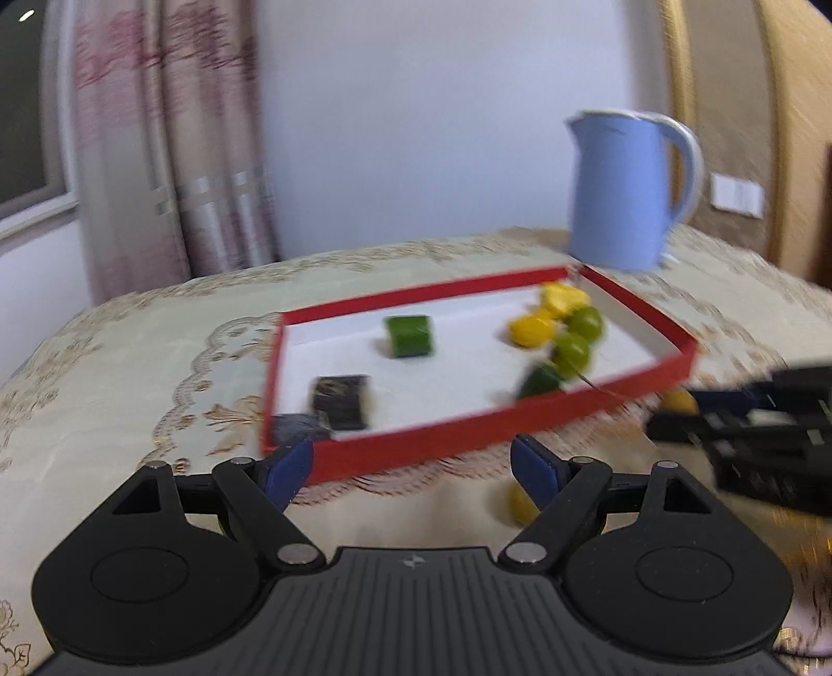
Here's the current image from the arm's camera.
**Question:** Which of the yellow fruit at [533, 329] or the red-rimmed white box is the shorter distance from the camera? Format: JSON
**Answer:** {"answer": "red-rimmed white box"}

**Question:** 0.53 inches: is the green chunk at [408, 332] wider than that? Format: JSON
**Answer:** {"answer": true}

